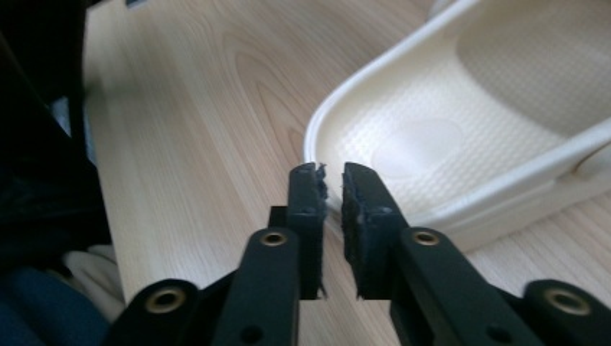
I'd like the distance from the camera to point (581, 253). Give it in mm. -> 133
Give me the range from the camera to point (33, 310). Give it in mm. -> 164
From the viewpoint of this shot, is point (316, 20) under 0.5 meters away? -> Yes
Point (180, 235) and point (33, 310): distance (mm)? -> 82
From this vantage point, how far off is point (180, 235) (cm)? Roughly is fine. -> 18
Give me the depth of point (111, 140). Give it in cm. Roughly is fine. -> 23
